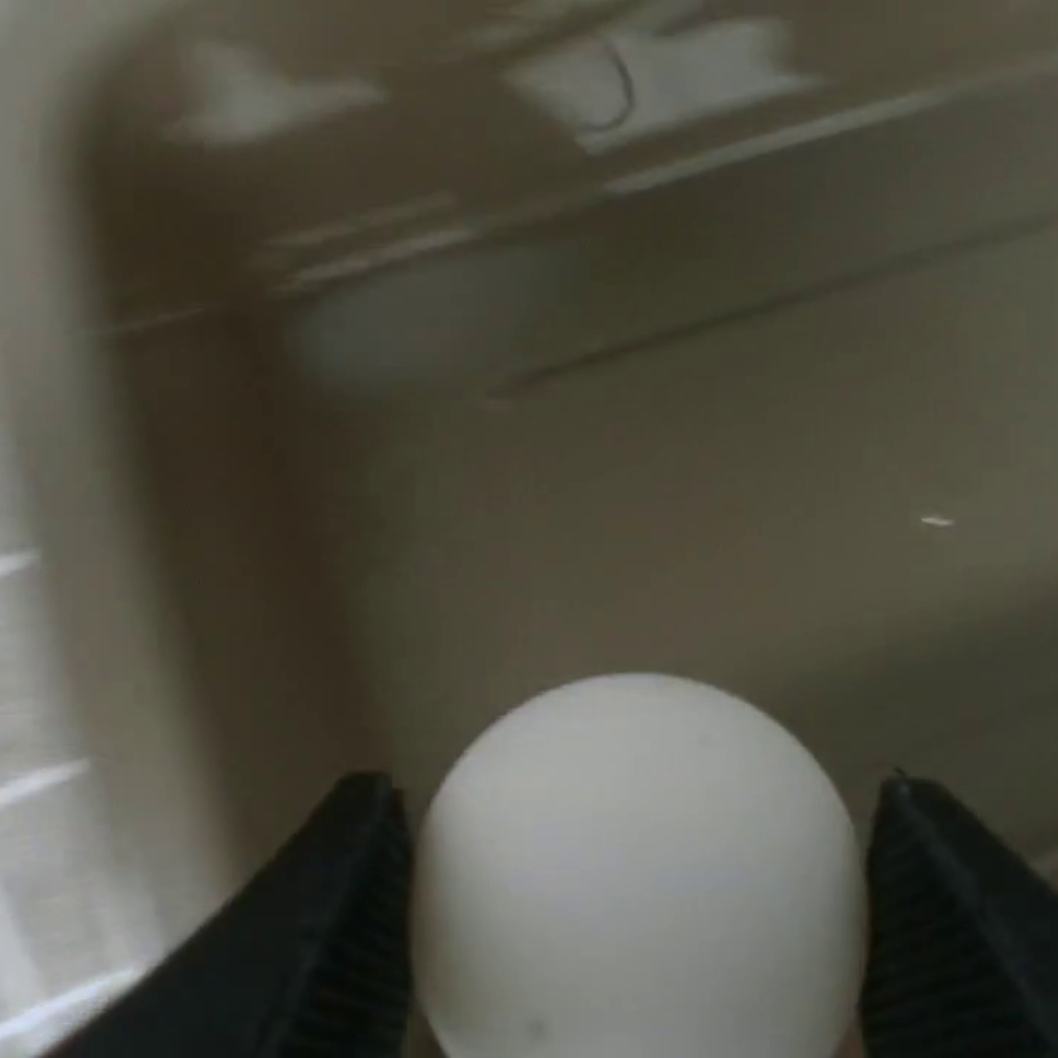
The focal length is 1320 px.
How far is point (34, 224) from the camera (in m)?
0.236
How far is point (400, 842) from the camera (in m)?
0.108
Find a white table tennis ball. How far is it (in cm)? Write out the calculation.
Location: (639, 876)
Endpoints: (418, 866), (860, 866)
Size in pixels = 860 - 418 = 442 px
Actual size ≈ 3.6 cm
Depth = focal length * actual size / size in pixels = 1320 * 3.6 / 442 = 10.8 cm
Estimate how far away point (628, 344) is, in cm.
25.6
